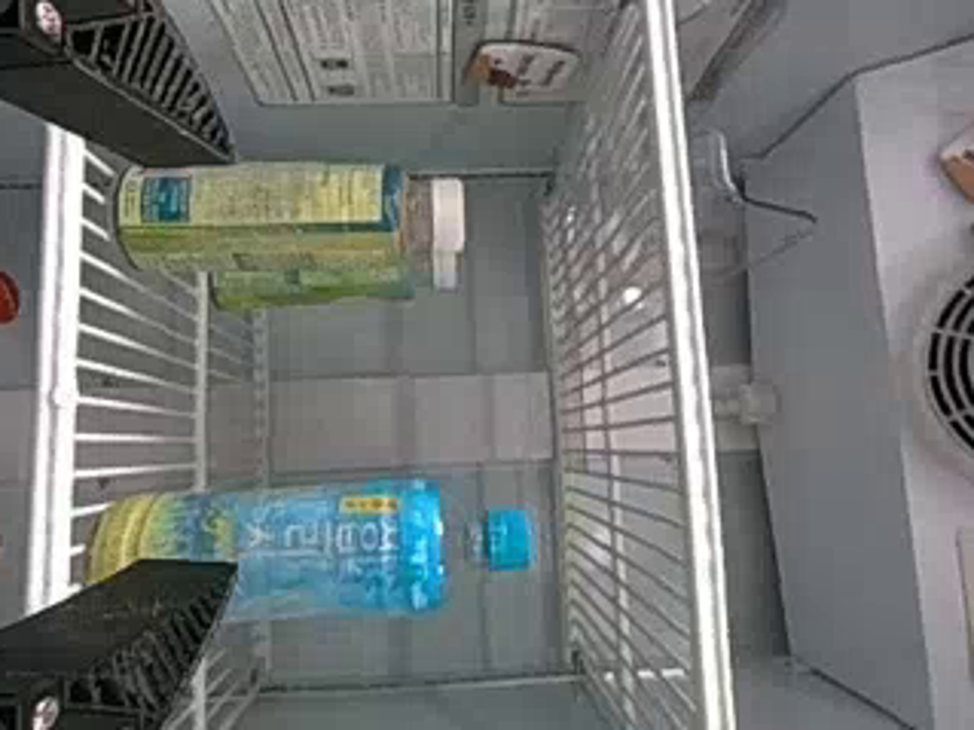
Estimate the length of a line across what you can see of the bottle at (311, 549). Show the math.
True span ≈ 20.7 cm
Endpoints: (89, 556), (532, 544)
Apparent span = √((532 − 89)² + (556 − 544)²) = 443 px
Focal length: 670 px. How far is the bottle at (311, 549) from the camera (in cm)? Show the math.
Distance = focal length × true span / apparent span = 670 × 20.7 / 443 = 31.3 cm
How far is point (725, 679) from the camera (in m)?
0.28
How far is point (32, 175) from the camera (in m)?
0.60
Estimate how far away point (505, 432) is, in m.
0.63
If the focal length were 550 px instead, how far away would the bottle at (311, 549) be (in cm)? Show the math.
Distance = focal length × true span / apparent span = 550 × 20.7 / 443 = 25.7 cm
